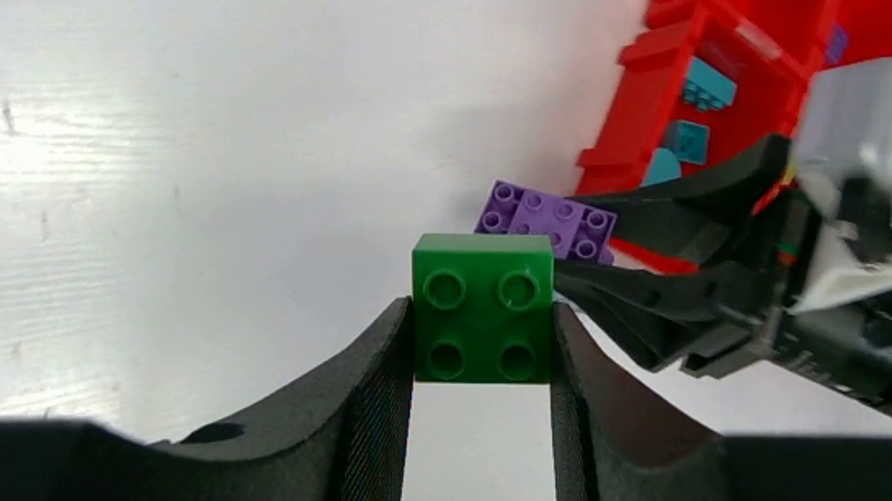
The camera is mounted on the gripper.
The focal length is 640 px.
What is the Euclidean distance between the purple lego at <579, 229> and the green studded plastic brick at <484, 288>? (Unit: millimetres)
approx. 179 millimeters
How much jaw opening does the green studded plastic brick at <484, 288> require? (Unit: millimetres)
approx. 30 millimeters
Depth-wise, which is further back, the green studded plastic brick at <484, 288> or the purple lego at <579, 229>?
the purple lego
